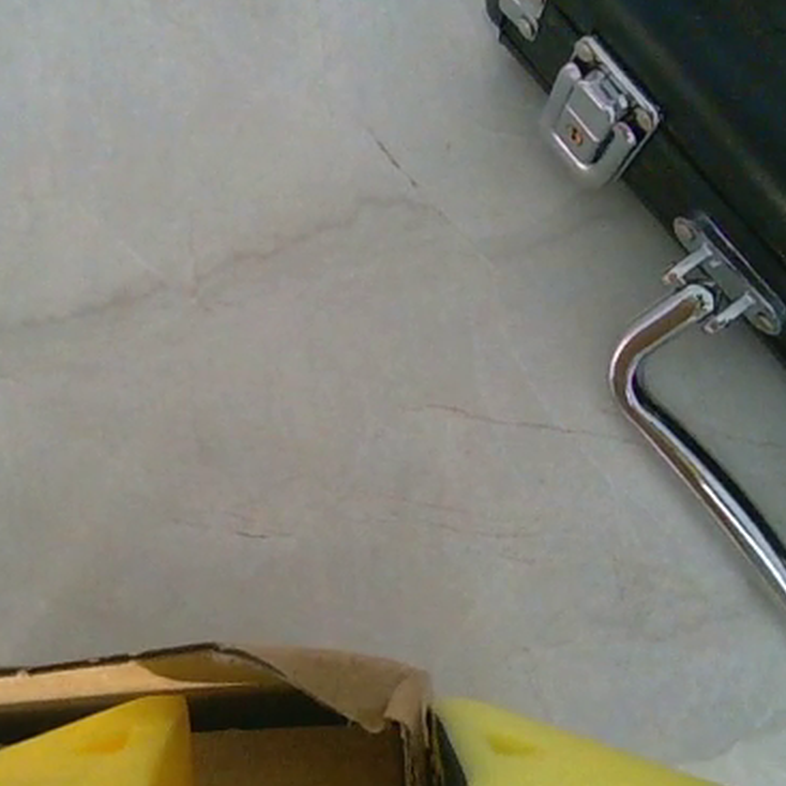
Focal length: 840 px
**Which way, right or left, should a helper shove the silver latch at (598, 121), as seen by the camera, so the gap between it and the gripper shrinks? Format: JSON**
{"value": "left"}

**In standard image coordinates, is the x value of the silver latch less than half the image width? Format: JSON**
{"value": "no"}

